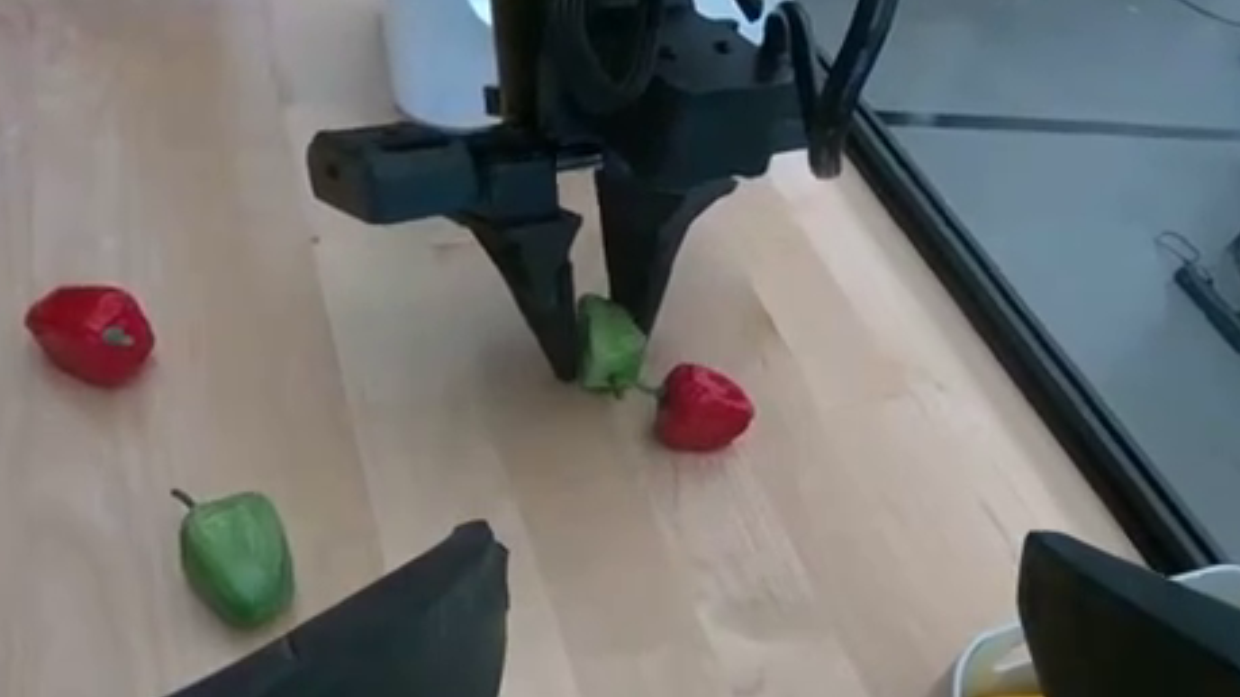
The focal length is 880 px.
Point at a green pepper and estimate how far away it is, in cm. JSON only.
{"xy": [609, 344], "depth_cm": 33.5}
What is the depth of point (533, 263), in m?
0.30
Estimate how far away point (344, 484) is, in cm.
28.7
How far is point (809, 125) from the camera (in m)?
0.27
